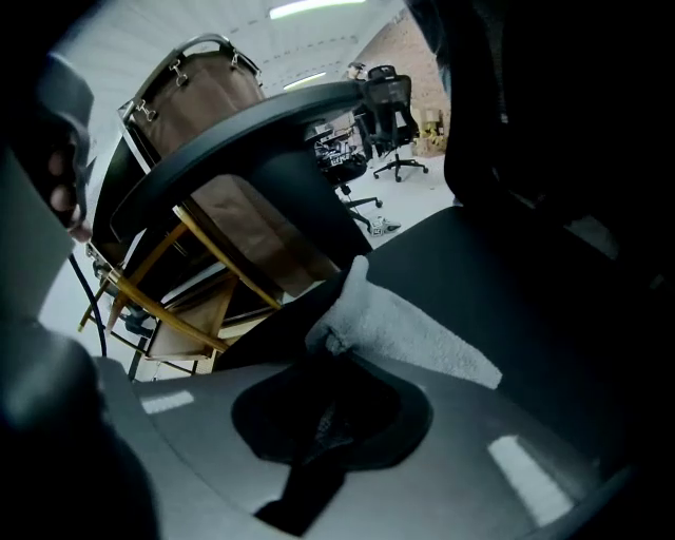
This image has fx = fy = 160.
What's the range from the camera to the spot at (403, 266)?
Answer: 16.8 centimetres
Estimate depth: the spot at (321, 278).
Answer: 66.8 centimetres
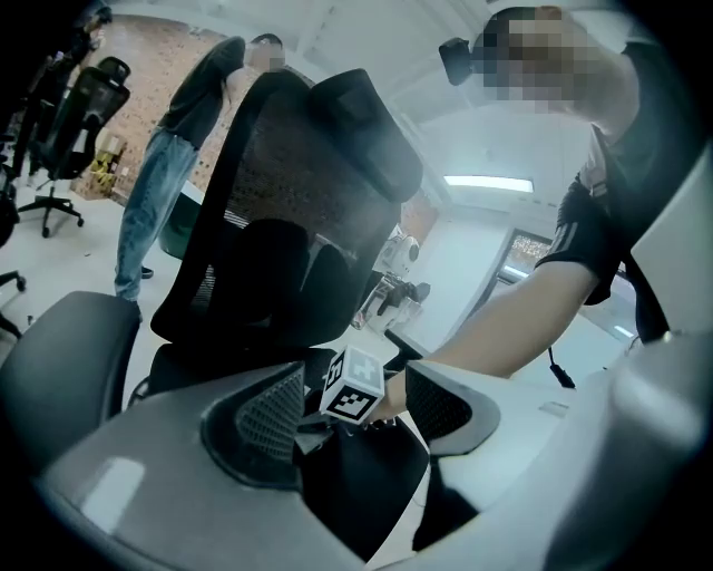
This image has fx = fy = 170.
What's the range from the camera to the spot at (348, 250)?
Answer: 44.0 centimetres
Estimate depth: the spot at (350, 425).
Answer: 20.2 centimetres
